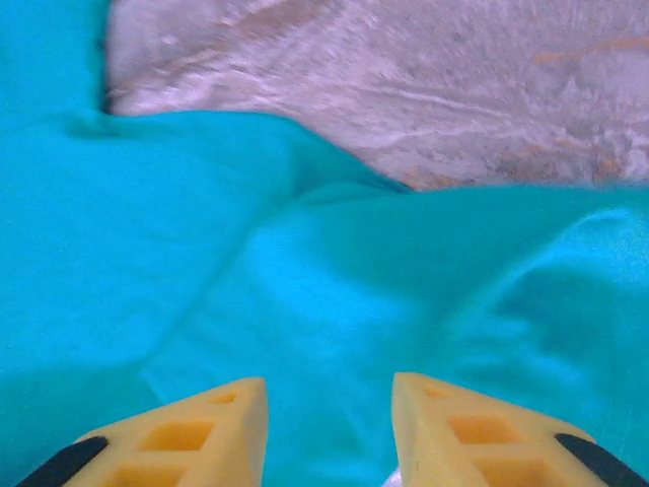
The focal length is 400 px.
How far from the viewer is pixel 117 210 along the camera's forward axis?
23.6cm

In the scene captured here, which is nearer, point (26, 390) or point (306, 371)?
point (306, 371)

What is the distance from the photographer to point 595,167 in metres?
0.145

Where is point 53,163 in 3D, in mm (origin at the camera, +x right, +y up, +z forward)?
(-175, 52, 252)

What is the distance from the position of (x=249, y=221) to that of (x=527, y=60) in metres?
0.140

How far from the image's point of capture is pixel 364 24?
0.170m

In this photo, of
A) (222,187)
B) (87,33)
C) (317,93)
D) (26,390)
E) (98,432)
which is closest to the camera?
(98,432)

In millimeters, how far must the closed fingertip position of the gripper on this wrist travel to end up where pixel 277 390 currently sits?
110

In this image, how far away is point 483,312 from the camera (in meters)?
0.156

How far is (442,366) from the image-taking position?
165 millimetres

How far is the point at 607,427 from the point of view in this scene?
14.7 cm

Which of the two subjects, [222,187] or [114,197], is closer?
[222,187]

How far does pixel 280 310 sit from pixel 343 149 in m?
0.080

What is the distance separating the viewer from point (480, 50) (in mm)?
155

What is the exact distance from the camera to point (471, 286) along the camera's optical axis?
156 millimetres

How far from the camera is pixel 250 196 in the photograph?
20.0cm

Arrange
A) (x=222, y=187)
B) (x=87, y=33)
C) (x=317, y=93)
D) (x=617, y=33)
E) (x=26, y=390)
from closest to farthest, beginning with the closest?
(x=617, y=33) → (x=317, y=93) → (x=222, y=187) → (x=87, y=33) → (x=26, y=390)

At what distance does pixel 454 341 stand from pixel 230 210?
0.125m

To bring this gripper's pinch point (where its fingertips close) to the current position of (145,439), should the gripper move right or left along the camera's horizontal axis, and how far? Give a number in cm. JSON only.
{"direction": "left", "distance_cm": 3.1}

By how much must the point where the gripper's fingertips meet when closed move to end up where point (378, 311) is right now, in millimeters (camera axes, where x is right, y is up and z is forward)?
(21, 7, 74)

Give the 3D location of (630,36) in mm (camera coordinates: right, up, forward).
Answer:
(106, 72, 136)

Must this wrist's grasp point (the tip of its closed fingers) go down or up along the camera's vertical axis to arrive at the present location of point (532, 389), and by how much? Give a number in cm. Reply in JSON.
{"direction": "down", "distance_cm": 2.1}

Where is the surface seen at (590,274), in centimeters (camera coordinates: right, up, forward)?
(9.6, -1.1, 14.2)

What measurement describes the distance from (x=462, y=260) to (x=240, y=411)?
0.366 ft

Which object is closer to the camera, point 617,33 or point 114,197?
point 617,33

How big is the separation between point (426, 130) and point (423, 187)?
2.4cm

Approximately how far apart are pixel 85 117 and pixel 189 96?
7.7 cm
